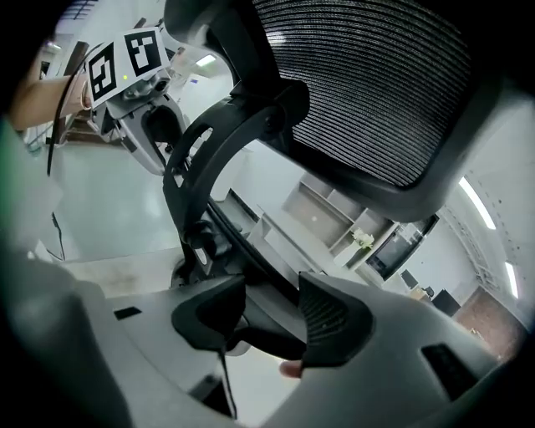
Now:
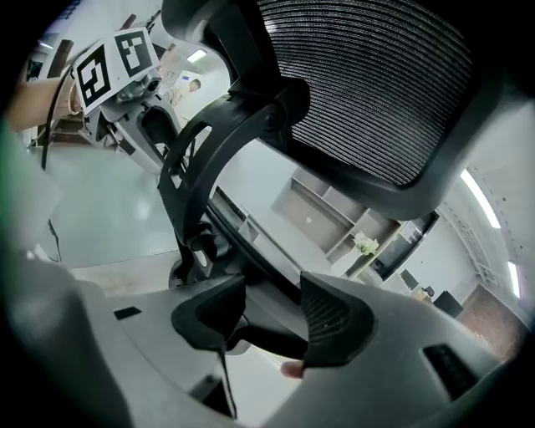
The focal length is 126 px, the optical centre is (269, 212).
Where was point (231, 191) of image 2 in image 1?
[242, 192]
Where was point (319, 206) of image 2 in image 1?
[324, 206]
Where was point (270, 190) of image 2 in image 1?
[280, 192]
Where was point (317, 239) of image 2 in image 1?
[321, 236]
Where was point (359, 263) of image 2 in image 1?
[357, 257]
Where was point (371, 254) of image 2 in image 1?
[368, 248]
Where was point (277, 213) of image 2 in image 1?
[287, 212]
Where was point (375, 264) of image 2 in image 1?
[377, 265]
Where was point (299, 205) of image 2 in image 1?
[306, 205]
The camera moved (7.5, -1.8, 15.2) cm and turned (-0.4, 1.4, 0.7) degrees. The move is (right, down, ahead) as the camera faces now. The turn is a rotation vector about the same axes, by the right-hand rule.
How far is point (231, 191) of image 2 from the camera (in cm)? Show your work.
Match in image 1: (242, 192)
Lens distortion: small
Without the rotation = (242, 192) rotated by (0.4, -1.4, -0.7) degrees = (238, 191)
Shift in x = 238 - 231 = 7 px, too small to triangulate
Depth ≈ 159.1 cm
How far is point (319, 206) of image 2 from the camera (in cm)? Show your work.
Match in image 1: (324, 206)
Lens distortion: small
Without the rotation = (324, 206) rotated by (0.4, -1.4, -0.7) degrees = (320, 205)
Shift in x = 320 - 319 = 1 px, too small to triangulate
Depth ≈ 101.4 cm
